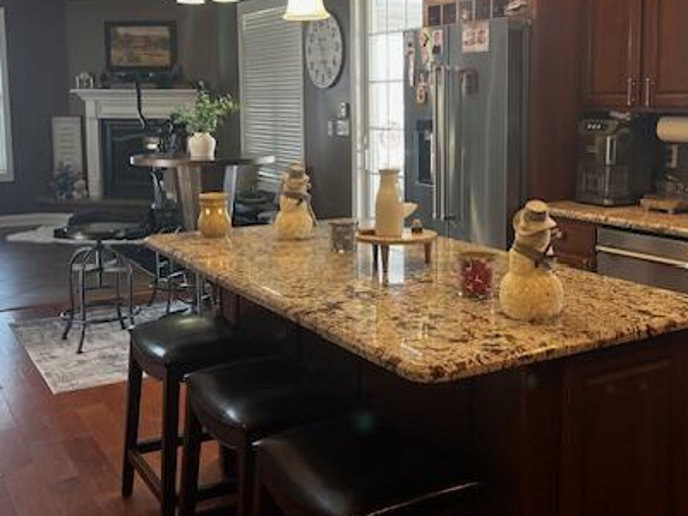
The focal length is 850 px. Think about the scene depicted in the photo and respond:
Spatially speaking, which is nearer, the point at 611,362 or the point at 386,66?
the point at 611,362

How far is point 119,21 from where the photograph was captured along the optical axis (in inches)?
364

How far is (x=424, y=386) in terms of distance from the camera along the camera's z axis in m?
2.18

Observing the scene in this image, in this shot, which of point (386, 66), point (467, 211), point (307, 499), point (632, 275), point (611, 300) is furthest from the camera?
point (386, 66)

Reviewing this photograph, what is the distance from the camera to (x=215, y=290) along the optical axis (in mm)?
3392

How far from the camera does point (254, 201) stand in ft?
24.3

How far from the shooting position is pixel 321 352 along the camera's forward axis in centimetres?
271

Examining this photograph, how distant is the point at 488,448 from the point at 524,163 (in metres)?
2.29

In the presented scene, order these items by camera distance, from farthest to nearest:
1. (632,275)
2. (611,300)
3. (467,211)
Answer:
(467,211) > (632,275) > (611,300)

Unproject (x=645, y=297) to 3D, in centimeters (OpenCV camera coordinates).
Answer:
(75, 10, 208)

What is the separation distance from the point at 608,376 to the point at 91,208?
8.05 metres

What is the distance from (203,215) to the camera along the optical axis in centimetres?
306

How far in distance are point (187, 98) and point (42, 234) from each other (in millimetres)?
2013

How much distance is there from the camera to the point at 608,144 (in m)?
3.77

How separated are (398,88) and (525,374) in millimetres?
4442

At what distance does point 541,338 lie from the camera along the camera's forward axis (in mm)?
1732

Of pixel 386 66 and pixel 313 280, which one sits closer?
pixel 313 280

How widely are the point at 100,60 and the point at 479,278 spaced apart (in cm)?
822

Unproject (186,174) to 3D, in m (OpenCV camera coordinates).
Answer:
(-0.93, -0.50, 5.06)

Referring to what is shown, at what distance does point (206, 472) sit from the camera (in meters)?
3.32

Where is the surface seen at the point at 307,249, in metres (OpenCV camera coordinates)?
(-0.12, -0.03, 2.82)

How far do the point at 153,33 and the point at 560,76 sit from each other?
625 centimetres

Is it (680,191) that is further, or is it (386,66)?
(386,66)
